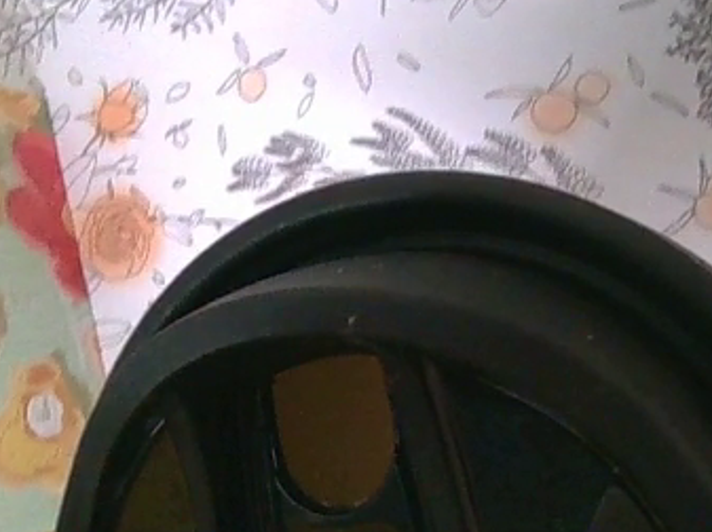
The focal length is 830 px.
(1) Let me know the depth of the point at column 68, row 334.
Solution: 25.7 centimetres
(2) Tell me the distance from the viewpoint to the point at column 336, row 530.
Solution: 7.9 centimetres
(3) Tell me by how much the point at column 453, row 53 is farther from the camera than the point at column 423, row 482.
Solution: 15.1 centimetres
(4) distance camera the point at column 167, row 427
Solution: 8.1 centimetres
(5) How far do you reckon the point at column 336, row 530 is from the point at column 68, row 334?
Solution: 19.7 centimetres
